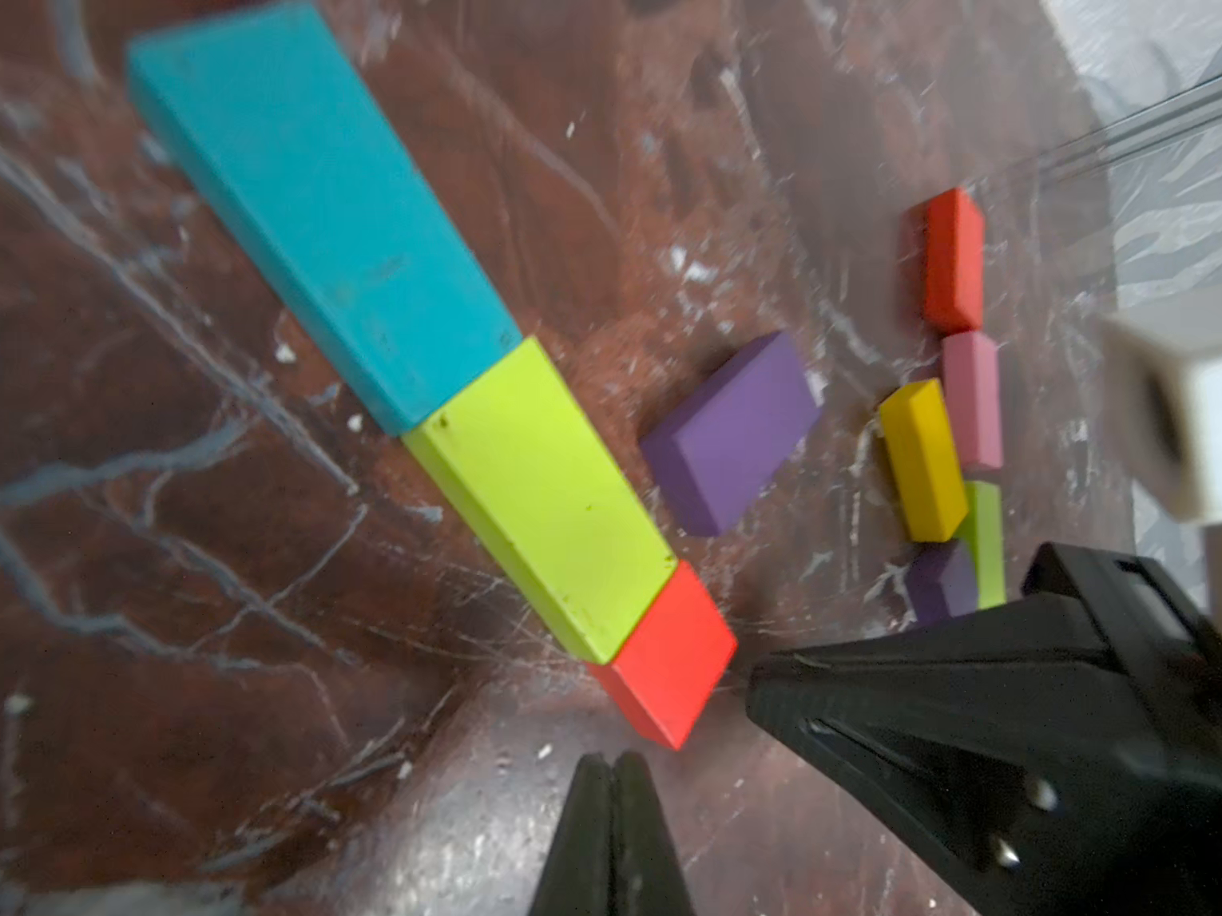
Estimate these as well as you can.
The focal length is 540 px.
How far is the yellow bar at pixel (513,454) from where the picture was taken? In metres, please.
0.103 m
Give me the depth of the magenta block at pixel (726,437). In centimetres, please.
14.2 cm
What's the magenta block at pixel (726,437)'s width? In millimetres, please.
31 mm
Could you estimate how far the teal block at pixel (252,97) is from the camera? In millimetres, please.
81 mm
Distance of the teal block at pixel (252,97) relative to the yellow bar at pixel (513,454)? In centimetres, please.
6.5 cm
